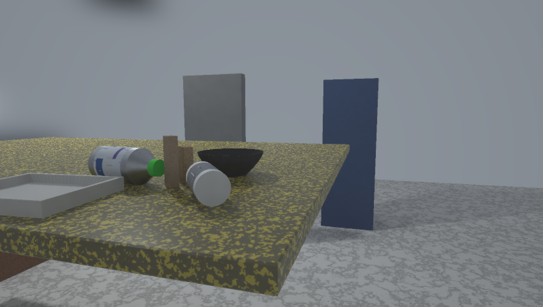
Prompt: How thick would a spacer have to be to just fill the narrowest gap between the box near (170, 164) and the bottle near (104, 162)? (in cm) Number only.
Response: 0.4

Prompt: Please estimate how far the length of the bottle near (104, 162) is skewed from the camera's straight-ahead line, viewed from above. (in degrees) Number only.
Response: 64

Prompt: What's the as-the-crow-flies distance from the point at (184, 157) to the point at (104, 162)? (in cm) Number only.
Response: 14.2

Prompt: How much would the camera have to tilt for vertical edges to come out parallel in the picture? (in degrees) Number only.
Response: 7

